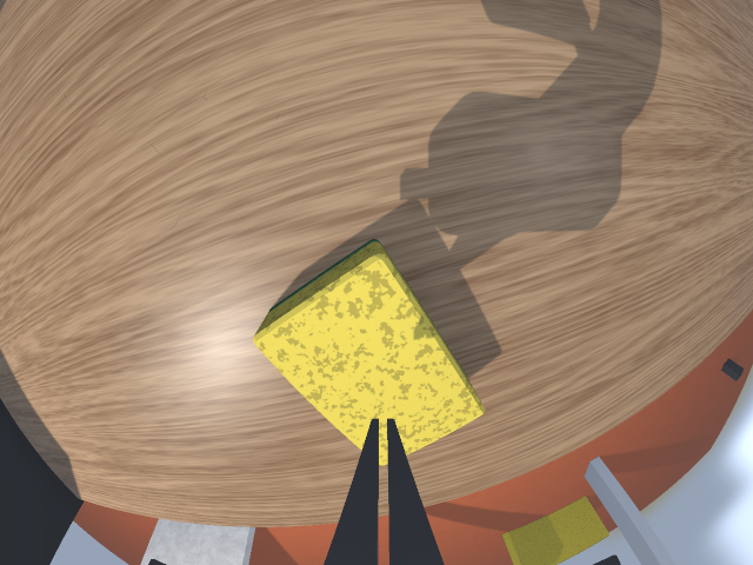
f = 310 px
**Question:** Project the fingertip-to-spot at 495,110 vector onto the approach axis: how long is it? Reply in plain English.
**Answer:** The spot at 495,110 is 7.0 centimeters ahead.

**Question:** how far forward along the gripper's pointing direction is the sponge relative to the finger tips
Reply in plain English.
**Answer:** Roughly 3.0 centimeters.

**Question:** Lateral offset, tool tip to the sponge? Reply in plain English.
**Answer:** My estimate is 0.6 centimeters to the left.

**Question:** For the next grasp on the spot at 495,110, shift left or shift right? Reply in plain English.
**Answer:** Looks like right.

**Question:** Give the sideways, vertical and forward/back distances from the fingertips to the spot at 39,225. Reply in plain English.
**Answer:** Move the gripper 24.0 centimeters to the left, 7.8 centimeters up and 4.3 centimeters forward.

**Question:** How far in front of the end effector tip, along its axis, is the spot at 198,234? Reply in plain English.
**Answer:** 5.6 centimeters ahead.

**Question:** How far must I translate sideways so my jaws align with the spot at 198,234? Reply in plain English.
**Answer:** Roughly 9.3 centimeters to the left.

